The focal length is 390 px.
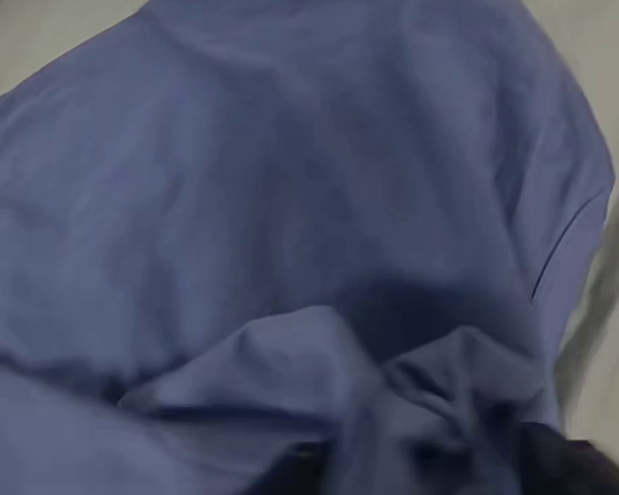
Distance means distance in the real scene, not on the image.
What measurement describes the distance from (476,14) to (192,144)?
200mm

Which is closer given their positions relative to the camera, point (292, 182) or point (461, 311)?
point (461, 311)

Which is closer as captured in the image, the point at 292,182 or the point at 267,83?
the point at 292,182

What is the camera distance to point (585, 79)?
140 mm

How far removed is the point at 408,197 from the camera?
194mm

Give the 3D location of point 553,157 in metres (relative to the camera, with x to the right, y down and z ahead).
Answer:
(0.125, -0.051, 0.172)

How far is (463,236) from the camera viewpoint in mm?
176

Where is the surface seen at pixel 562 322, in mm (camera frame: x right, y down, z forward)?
(102, 31, 133)

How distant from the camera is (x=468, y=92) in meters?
0.196

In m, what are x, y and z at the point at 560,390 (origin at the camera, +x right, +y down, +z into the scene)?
(0.087, 0.053, 0.112)

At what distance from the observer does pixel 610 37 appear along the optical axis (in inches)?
5.63

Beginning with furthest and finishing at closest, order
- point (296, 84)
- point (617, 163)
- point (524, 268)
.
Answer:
point (296, 84) → point (524, 268) → point (617, 163)

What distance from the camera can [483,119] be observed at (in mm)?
190

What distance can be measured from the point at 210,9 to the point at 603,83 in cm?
28.2

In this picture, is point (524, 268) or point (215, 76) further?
point (215, 76)

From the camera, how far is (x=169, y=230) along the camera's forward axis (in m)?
0.237

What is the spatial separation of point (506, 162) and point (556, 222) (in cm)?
4.2

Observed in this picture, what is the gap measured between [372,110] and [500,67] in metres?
0.082

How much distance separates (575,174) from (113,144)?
30.0cm

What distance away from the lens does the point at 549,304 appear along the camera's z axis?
15.2cm

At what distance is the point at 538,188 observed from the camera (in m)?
0.170

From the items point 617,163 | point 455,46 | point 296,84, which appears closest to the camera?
point 617,163

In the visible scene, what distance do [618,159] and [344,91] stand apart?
0.160 m
